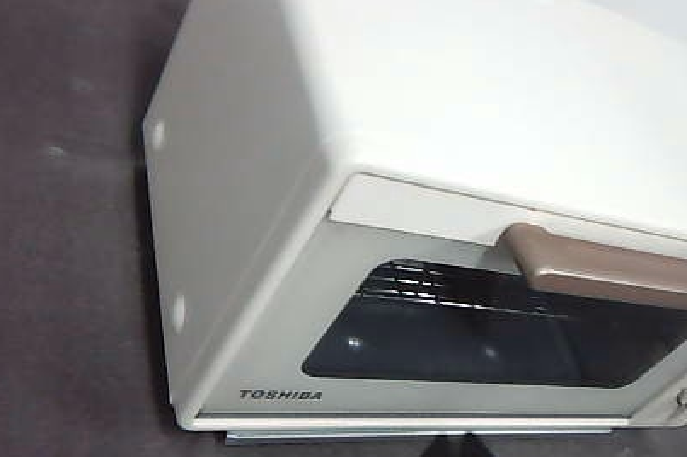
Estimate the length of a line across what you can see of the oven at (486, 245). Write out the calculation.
Real size ≈ 27.2 cm
Endpoints: (404, 432), (593, 5)
Apparent size = √((593 − 404)² + (432 − 5)²) = 467 px
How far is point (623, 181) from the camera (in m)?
0.336
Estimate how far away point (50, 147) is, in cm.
45.9
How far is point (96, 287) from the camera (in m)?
0.413
